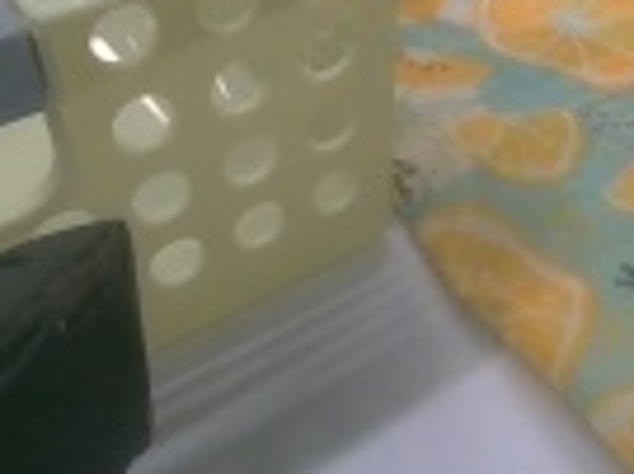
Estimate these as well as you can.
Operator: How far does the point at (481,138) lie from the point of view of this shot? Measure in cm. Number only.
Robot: 20.7
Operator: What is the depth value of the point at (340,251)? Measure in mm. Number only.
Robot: 193
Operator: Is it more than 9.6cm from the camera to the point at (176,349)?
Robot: yes
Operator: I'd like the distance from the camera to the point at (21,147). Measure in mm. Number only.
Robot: 233
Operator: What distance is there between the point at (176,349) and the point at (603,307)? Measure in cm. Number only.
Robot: 7.6
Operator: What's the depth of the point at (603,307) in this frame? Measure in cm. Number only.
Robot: 17.2
